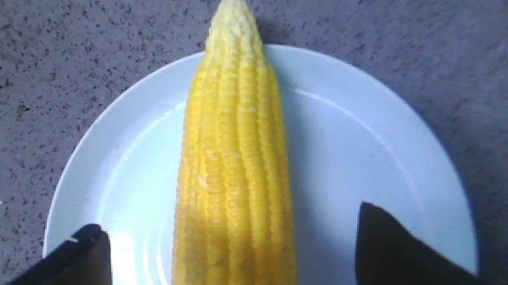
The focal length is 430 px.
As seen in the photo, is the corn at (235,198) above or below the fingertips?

above

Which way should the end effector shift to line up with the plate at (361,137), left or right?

right

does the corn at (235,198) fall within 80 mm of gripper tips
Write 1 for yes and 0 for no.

1

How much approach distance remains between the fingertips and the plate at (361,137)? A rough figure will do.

approximately 0.09 m

